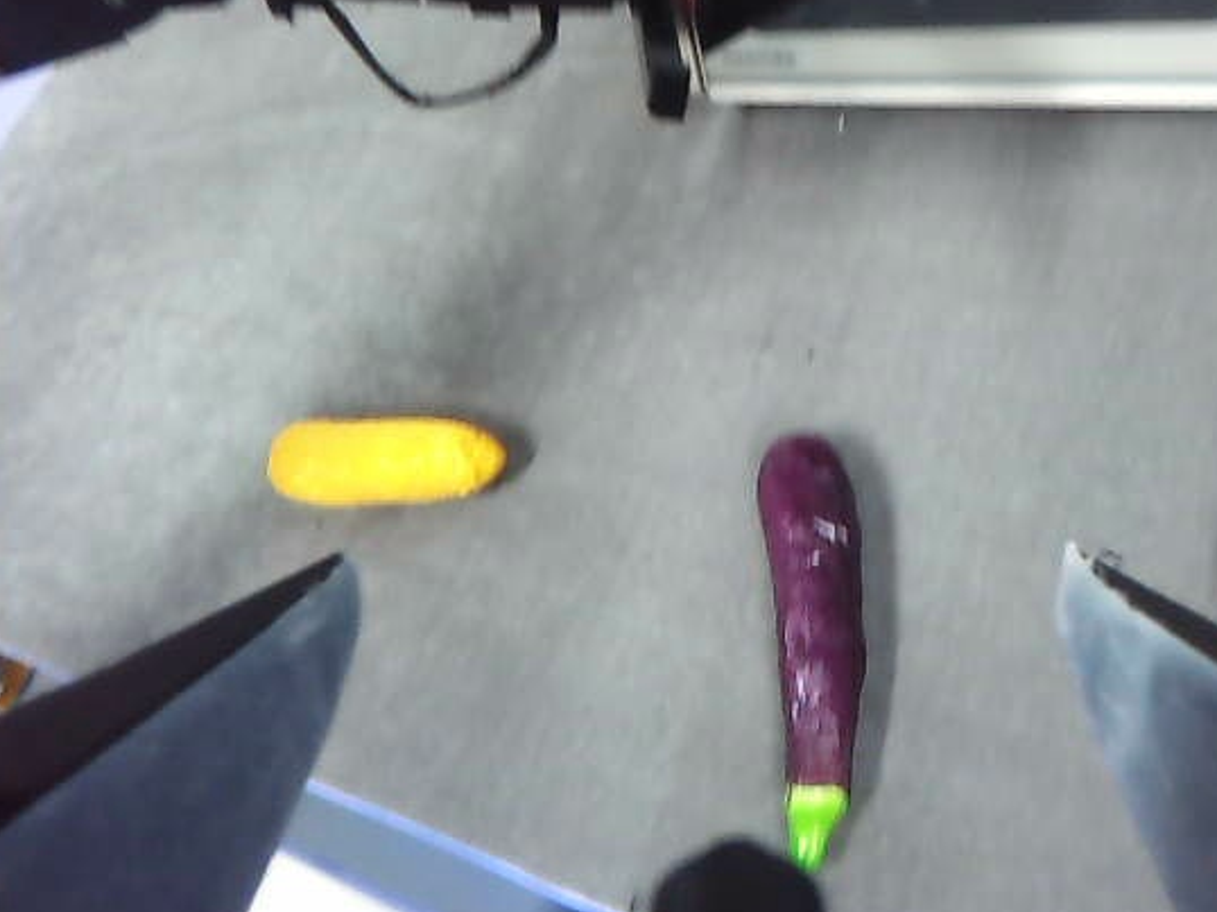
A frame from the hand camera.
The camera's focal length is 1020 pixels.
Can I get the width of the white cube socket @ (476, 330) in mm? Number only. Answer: not in this picture
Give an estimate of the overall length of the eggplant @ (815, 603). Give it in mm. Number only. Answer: 152
